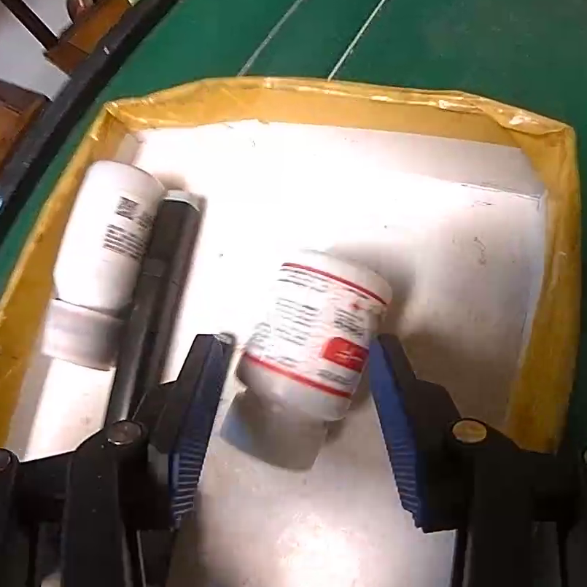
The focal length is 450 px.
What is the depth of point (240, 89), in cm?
14.6
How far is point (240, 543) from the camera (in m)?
0.126
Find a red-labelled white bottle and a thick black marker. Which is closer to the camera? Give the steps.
Red-labelled white bottle: pixel (316, 329), depth ≈ 10.7 cm
Thick black marker: pixel (164, 278), depth ≈ 16.2 cm
Depths: 10.7 < 16.2
Closer: red-labelled white bottle
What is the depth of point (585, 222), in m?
0.140
